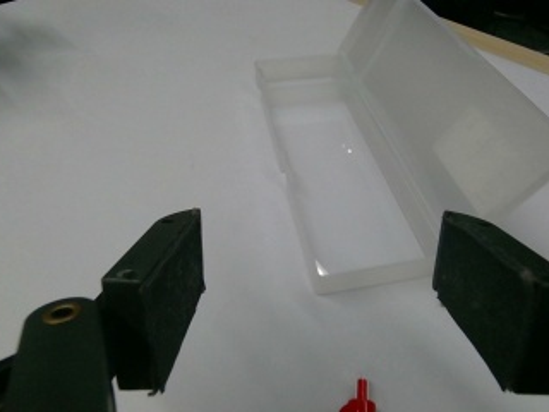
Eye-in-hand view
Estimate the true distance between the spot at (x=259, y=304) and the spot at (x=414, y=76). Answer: Straight line: 177 mm.
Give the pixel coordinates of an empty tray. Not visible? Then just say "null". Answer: (x=343, y=181)
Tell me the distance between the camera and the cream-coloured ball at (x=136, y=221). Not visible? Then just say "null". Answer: null
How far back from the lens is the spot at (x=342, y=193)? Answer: Maybe 243 mm.
